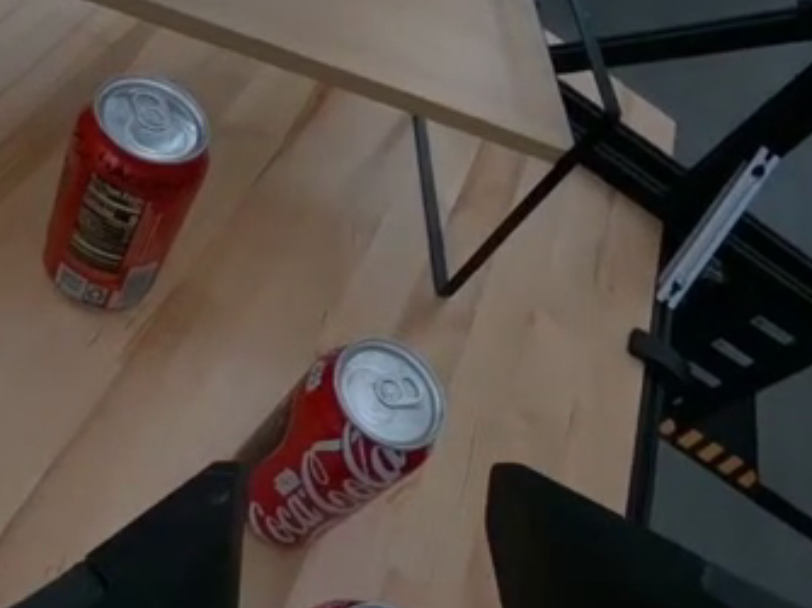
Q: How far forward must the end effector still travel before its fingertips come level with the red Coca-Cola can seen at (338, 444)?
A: 20.4 cm.
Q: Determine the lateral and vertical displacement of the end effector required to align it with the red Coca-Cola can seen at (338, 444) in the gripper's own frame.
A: 0.6 cm right, 8.9 cm down.
